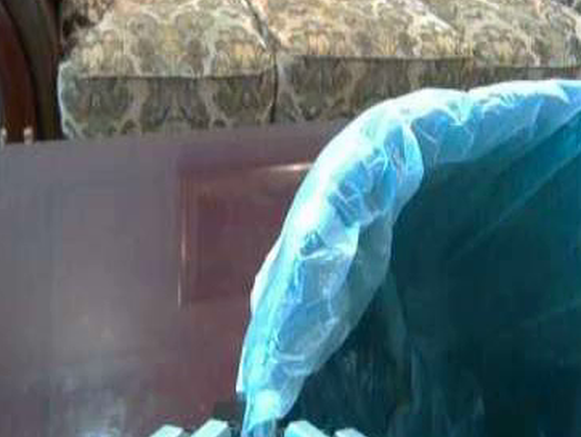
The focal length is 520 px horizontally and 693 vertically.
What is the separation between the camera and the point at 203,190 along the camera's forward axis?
78.7 cm

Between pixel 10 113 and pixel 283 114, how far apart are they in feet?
2.192

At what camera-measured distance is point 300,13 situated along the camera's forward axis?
1439 millimetres

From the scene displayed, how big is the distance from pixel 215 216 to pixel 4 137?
0.728m

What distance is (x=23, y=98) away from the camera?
1156 millimetres

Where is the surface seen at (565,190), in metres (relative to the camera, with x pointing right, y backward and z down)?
(0.118, -0.244, -0.009)

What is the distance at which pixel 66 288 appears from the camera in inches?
24.17

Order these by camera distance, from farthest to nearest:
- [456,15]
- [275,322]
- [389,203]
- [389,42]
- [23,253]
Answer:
[456,15] > [389,42] > [23,253] > [389,203] > [275,322]

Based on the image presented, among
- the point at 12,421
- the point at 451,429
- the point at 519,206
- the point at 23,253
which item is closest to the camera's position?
the point at 519,206

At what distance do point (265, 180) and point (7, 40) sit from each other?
0.695m

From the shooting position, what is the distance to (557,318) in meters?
0.281

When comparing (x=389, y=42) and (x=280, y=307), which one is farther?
(x=389, y=42)

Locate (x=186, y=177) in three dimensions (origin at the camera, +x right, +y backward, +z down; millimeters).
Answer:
(-164, -803, -48)

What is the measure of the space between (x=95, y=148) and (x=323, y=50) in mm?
688

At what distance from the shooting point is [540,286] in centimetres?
27.6

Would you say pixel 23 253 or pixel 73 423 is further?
pixel 23 253

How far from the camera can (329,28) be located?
1396 mm

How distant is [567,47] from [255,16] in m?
0.893

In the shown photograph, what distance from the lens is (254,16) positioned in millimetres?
1456

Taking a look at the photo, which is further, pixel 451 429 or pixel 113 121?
pixel 113 121

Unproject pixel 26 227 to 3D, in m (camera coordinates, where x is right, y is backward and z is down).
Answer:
(-0.363, -0.675, 0.008)

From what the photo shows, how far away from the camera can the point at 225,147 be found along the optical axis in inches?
34.48

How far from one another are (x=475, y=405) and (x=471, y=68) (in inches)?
51.11
